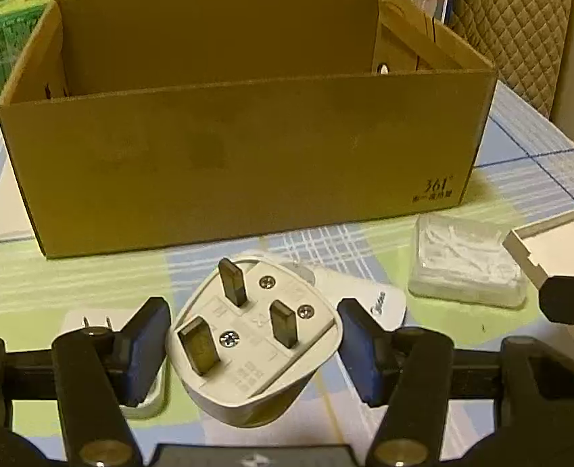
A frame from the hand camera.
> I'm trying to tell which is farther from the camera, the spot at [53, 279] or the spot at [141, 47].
The spot at [141, 47]
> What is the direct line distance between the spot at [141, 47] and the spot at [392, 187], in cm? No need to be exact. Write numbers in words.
Twenty-eight centimetres
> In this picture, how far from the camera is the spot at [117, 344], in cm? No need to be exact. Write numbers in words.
Eleven centimetres
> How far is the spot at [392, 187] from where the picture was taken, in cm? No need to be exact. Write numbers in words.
Thirty-seven centimetres
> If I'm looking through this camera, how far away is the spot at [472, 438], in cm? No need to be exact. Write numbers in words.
Twenty-six centimetres
